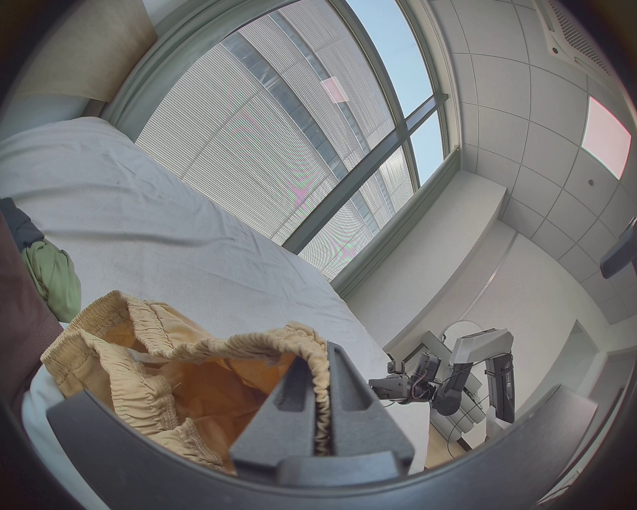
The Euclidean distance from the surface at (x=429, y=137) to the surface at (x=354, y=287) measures two hundred seventeen centimetres.
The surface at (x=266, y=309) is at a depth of forty-nine centimetres.
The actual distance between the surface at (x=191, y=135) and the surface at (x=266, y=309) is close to one hundred five centimetres.
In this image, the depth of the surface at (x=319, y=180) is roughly one hundred thirty-eight centimetres.
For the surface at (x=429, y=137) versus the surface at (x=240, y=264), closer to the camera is the surface at (x=240, y=264).
